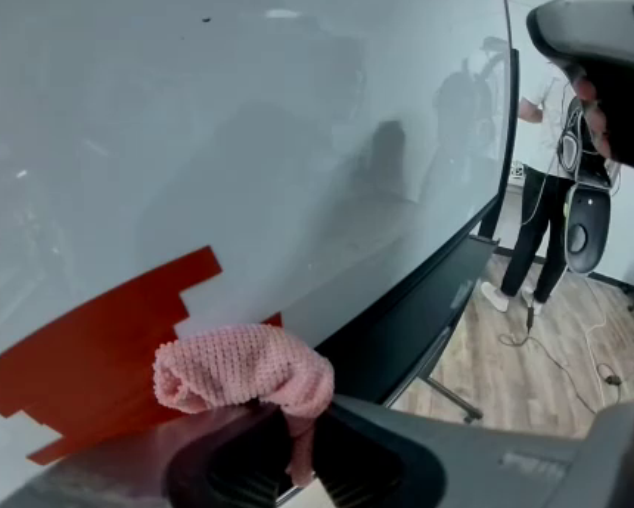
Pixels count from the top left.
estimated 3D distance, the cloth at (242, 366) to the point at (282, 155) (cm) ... 8.5
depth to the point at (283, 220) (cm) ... 8.5
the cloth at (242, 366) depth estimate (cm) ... 8.1
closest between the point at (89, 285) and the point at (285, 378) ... point at (89, 285)
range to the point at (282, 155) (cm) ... 7.7
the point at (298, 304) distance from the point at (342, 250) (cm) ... 3.6
